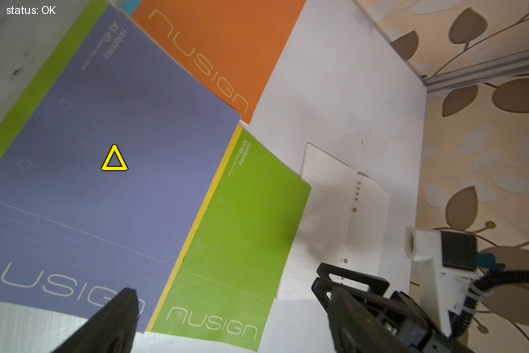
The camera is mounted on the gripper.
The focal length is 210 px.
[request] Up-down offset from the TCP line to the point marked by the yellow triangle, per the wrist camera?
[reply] About 27mm up.
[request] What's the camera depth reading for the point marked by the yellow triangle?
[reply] The depth is 172mm.
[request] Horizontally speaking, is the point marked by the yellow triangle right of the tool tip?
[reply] No.
